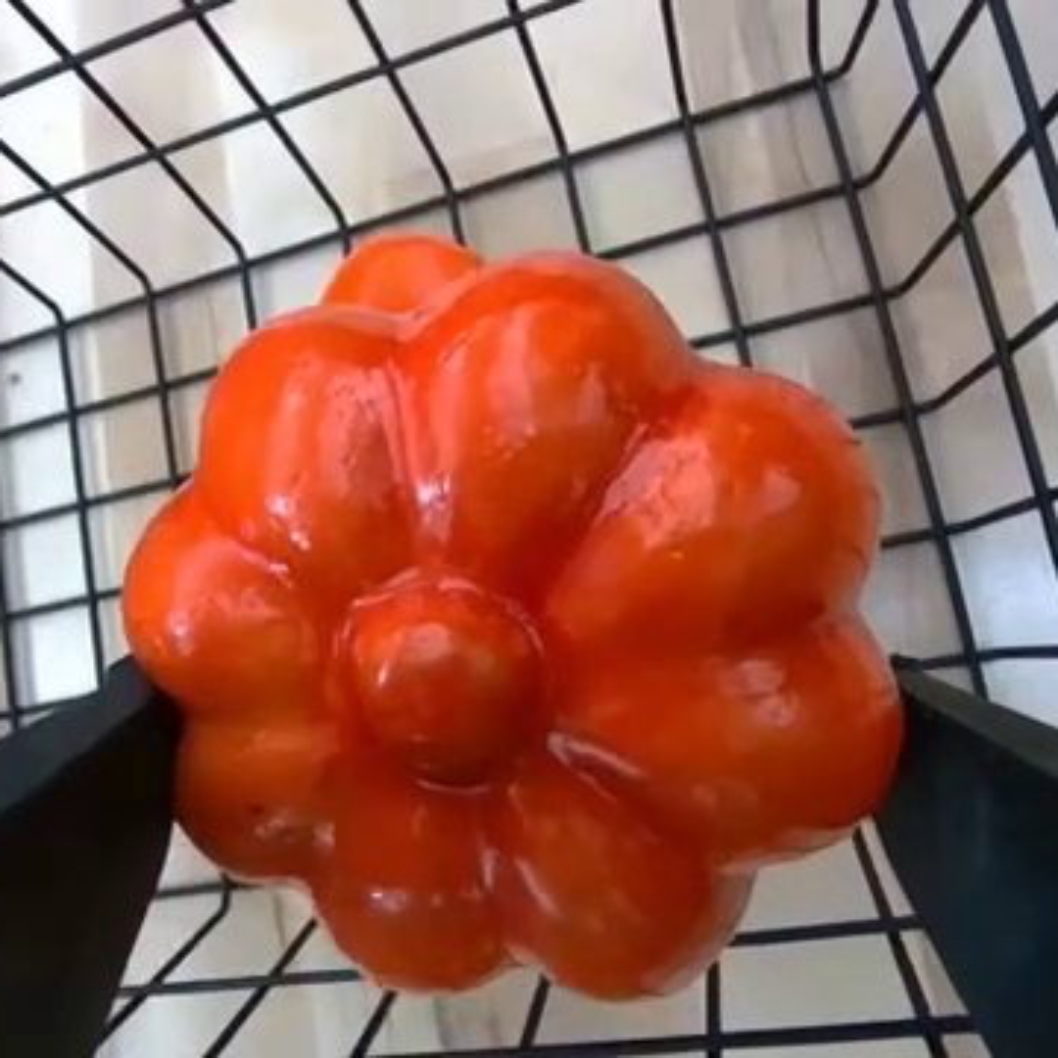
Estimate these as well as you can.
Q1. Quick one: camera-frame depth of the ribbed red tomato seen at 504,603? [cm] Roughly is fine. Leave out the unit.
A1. 9

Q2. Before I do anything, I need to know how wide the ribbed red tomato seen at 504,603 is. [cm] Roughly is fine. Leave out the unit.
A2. 7

